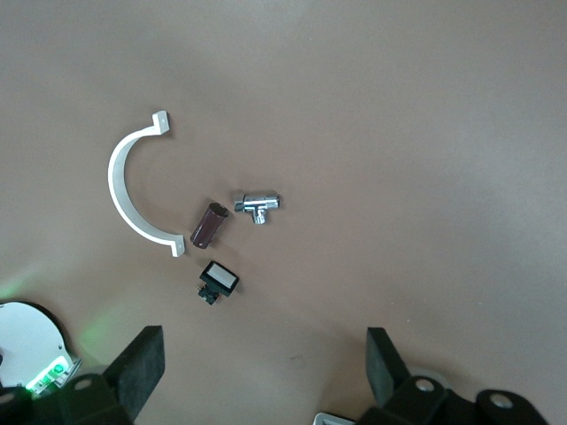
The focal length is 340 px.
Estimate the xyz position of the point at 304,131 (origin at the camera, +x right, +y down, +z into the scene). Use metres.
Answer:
(0.022, -0.104, 0.419)

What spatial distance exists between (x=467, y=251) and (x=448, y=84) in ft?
0.68

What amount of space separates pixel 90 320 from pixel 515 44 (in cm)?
72.3

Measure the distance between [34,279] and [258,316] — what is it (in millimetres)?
398

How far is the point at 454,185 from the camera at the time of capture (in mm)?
410

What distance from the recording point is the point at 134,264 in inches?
21.10

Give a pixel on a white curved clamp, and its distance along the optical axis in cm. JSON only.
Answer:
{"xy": [118, 183], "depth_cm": 47.9}

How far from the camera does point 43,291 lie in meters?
0.59

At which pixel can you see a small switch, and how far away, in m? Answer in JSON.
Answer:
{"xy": [218, 282], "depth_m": 0.484}

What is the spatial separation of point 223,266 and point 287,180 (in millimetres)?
165

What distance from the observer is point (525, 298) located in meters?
0.44

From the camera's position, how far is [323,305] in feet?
1.64

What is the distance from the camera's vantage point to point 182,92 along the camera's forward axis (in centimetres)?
43.0

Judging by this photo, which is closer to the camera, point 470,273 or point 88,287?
point 470,273

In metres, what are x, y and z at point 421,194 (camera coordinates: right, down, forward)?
(0.166, -0.027, 0.420)

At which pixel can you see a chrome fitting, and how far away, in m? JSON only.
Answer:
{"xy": [257, 205], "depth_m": 0.443}

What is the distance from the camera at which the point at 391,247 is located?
1.481 ft

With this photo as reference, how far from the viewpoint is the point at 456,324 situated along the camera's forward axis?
18.62 inches

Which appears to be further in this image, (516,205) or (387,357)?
(516,205)
